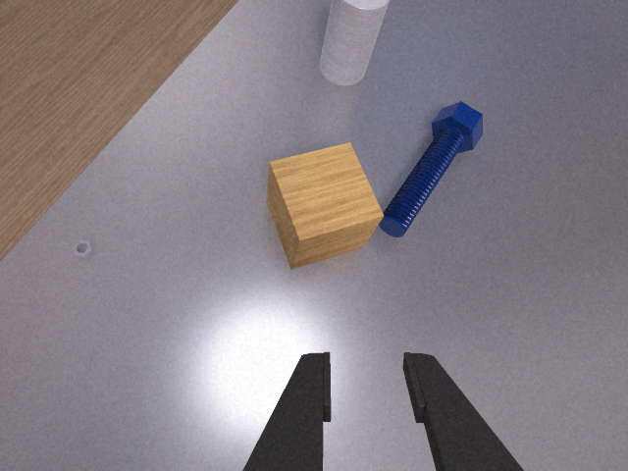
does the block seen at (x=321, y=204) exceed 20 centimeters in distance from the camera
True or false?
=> true
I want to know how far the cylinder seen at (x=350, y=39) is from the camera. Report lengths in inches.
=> 12.3 inches
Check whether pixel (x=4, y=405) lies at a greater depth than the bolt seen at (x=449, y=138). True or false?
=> false
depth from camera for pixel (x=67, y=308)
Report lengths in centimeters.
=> 26.2 centimeters
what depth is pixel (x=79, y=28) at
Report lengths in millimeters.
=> 1432 millimeters
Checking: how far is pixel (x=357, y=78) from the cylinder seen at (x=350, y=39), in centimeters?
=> 4.3 centimeters
